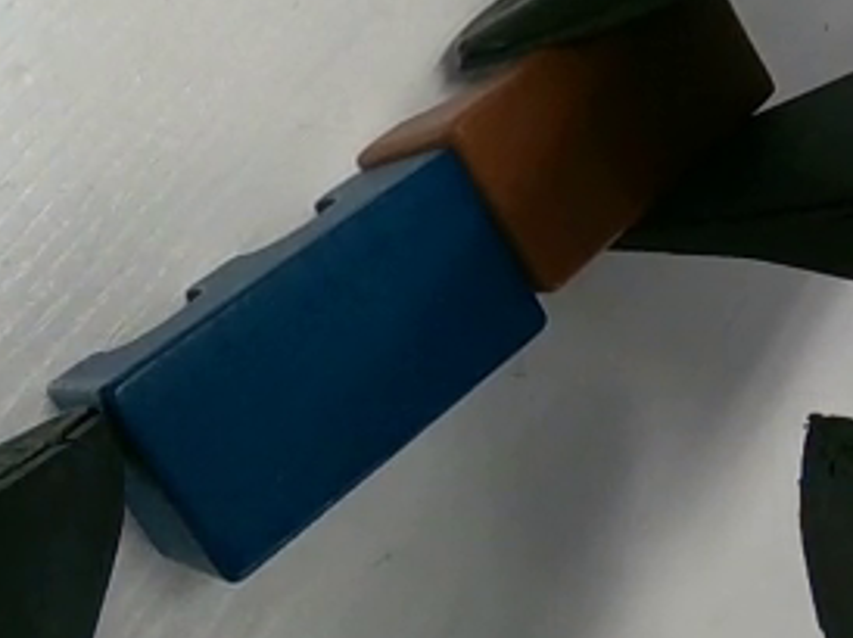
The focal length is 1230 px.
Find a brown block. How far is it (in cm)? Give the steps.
Position in the image: (602, 138)
Endpoints: (529, 57), (628, 229)
Apparent size = sqrt((628 - 529)^2 + (229 - 57)^2) = 198 px
Actual size: about 3.0 cm
Distance from the camera = focal length * actual size / apparent size = 1230 * 3.0 / 198 = 18.6 cm
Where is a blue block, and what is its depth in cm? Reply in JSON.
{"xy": [322, 362], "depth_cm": 15.9}
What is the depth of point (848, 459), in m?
0.13
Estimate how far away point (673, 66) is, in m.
0.19
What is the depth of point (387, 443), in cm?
16.3
